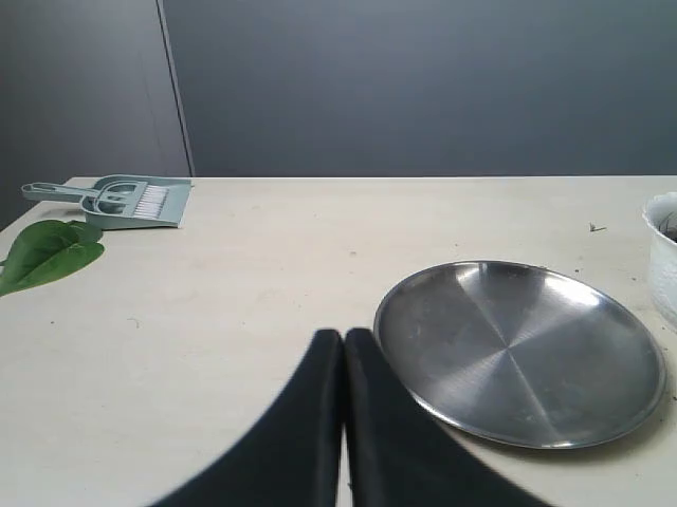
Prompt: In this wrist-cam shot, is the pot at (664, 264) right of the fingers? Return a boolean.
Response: True

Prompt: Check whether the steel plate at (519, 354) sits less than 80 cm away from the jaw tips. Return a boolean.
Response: True

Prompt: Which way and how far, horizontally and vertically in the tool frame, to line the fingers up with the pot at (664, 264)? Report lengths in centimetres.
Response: Right by 24.2 cm; down by 8.9 cm.

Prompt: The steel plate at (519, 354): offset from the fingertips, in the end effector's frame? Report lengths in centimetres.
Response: Right by 13.7 cm; down by 15.5 cm; forward by 23.7 cm.

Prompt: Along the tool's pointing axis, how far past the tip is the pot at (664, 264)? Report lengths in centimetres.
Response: About 25.6 cm.

